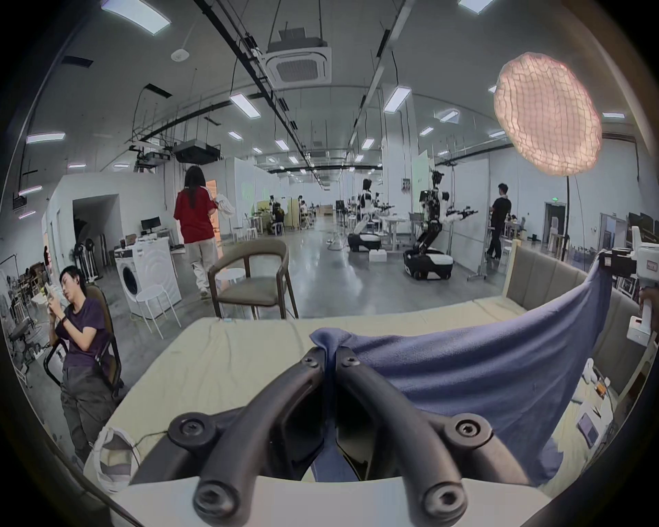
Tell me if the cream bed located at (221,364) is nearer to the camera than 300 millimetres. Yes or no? No
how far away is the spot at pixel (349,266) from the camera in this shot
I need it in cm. It's about 332.0 centimetres away.
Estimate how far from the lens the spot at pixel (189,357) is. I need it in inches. It's about 25.0 inches away.
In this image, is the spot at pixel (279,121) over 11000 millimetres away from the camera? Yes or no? No
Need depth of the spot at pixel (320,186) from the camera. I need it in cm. I'd say 708.1 centimetres.
